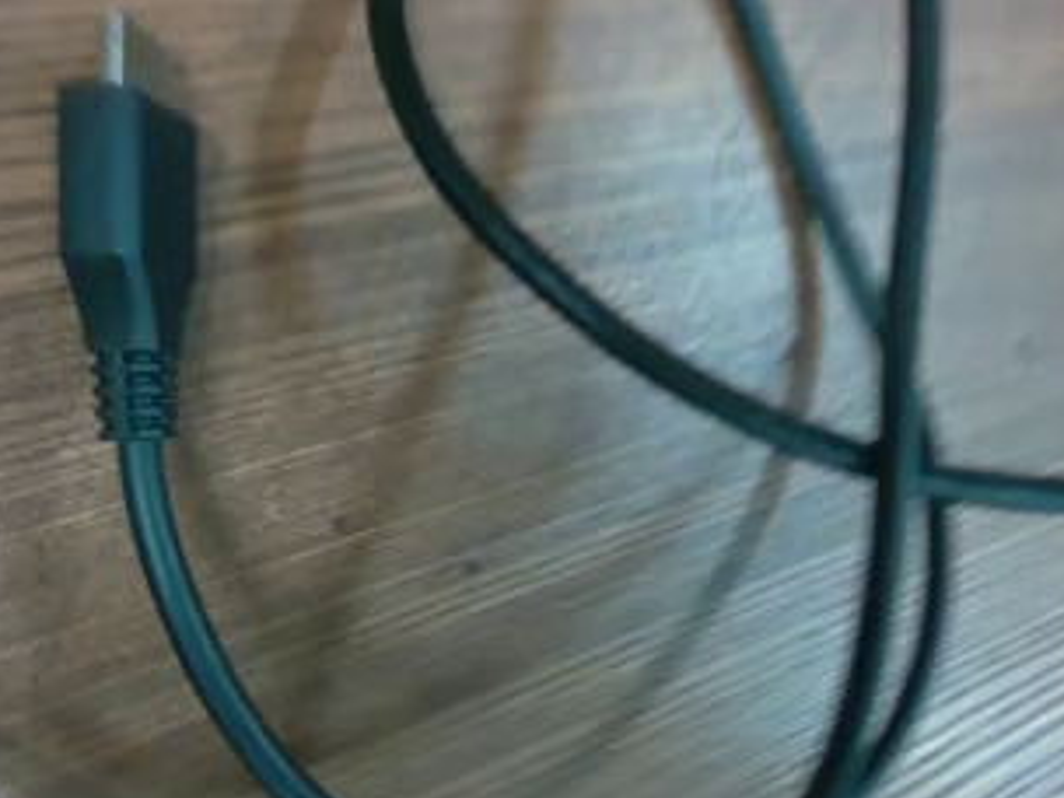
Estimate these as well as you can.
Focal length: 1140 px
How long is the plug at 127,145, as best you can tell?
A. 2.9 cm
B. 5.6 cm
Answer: B
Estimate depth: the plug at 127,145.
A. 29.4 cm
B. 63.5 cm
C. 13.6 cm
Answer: C
